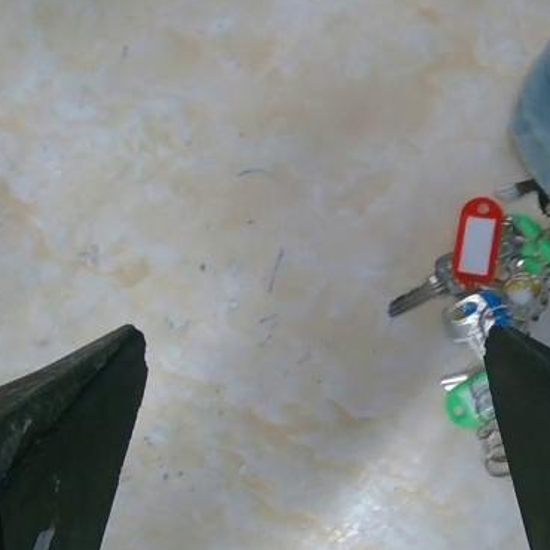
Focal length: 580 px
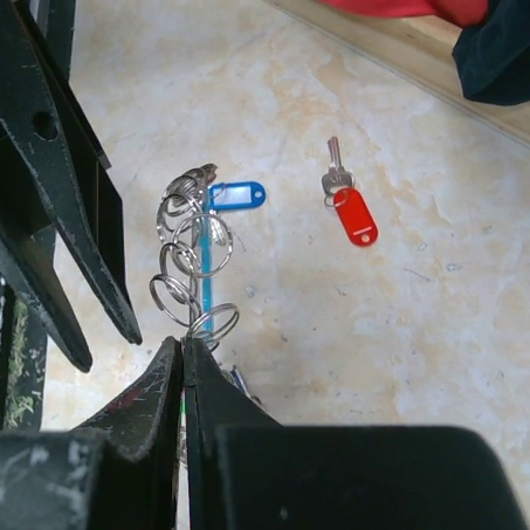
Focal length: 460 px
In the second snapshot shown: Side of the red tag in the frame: right.
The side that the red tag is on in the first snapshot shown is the right.
